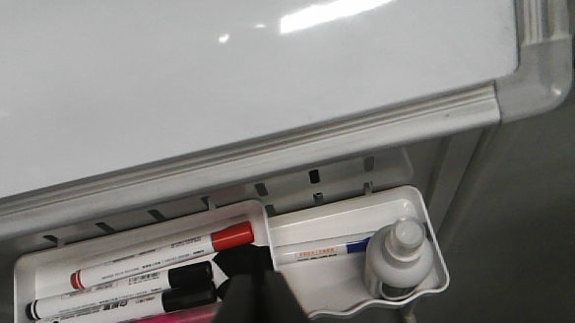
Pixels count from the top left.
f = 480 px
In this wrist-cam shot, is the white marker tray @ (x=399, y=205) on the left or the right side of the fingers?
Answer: Right.
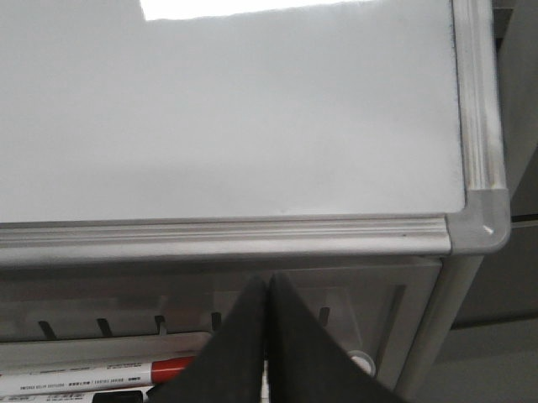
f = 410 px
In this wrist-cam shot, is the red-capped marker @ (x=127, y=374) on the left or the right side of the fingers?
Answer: Left.
